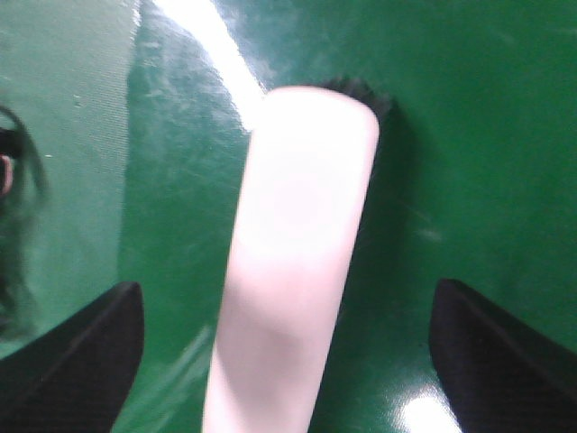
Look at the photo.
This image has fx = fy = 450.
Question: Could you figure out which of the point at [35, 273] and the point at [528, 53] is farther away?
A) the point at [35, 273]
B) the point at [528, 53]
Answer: A)

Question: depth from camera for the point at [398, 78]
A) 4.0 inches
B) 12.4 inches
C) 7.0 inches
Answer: C)

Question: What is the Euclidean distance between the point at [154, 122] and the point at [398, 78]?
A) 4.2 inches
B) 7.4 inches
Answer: A)

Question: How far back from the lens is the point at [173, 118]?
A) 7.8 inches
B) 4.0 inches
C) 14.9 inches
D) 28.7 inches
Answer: A)

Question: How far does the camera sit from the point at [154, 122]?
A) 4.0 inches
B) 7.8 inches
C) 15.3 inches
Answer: B)

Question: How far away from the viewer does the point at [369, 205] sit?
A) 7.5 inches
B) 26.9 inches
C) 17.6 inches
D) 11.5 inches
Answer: A)

